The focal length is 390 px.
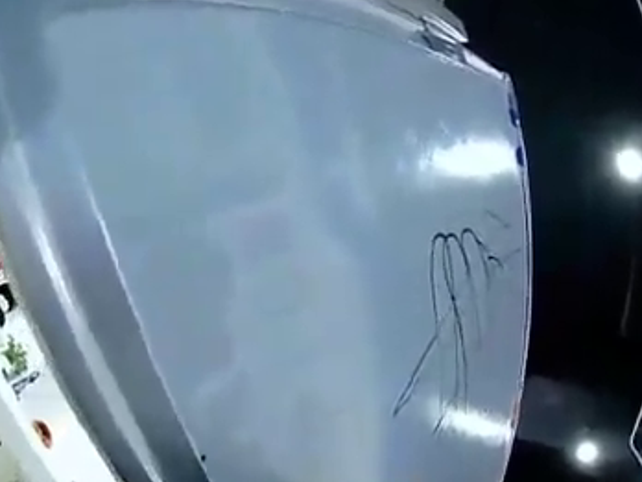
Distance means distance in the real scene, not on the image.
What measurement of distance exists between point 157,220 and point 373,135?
88 millimetres

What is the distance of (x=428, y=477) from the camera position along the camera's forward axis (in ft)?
0.661

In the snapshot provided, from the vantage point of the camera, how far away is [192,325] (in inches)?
2.89

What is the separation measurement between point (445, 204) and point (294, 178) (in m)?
0.114

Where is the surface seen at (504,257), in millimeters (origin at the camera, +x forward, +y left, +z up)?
(328, -167, -7)

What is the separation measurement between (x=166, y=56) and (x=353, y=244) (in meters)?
0.077

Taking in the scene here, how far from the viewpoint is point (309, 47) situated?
0.357 ft

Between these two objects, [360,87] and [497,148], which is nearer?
[360,87]

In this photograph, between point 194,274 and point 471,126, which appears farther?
point 471,126

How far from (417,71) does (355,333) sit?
127 millimetres

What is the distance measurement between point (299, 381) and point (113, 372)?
0.177 feet

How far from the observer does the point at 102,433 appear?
5.5 cm

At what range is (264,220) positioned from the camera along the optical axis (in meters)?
0.091

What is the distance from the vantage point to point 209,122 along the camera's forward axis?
0.080 m

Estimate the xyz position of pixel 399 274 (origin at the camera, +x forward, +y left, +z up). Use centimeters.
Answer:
(14.9, -3.0, -1.2)

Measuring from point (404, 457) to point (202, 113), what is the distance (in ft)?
0.557

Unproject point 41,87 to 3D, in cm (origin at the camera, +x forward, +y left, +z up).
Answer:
(5.0, 4.4, 2.9)

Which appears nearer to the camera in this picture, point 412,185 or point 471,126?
point 412,185

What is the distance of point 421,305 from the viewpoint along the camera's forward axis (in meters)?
0.169

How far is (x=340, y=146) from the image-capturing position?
0.118m

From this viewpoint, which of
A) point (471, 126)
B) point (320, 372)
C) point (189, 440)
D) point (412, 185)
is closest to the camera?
point (189, 440)

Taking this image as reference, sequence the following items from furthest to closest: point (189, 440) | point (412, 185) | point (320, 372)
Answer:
point (412, 185), point (320, 372), point (189, 440)

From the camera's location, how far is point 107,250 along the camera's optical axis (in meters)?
0.060
